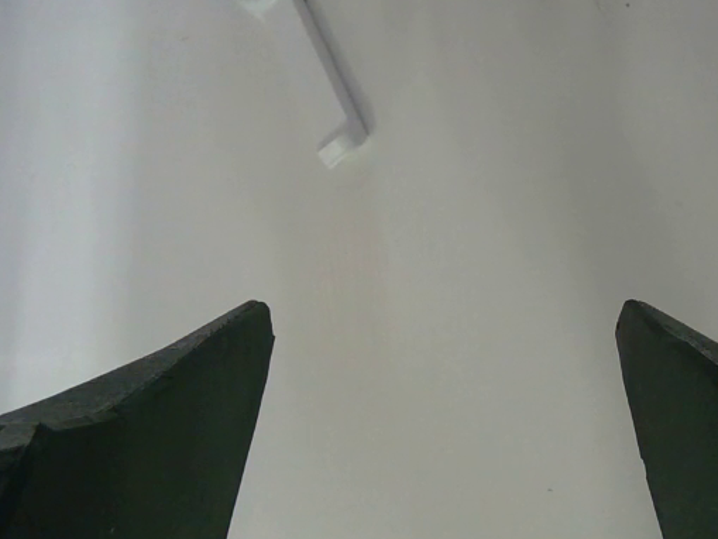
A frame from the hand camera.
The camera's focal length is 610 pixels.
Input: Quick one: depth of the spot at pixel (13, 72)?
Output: Approximately 70.8 cm.
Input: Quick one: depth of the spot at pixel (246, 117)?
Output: Approximately 49.3 cm.
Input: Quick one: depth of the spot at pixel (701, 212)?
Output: Approximately 29.1 cm.
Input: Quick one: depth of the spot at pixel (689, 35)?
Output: Approximately 30.8 cm.
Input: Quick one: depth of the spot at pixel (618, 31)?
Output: Approximately 33.2 cm.
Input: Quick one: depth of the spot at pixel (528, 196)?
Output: Approximately 34.7 cm.
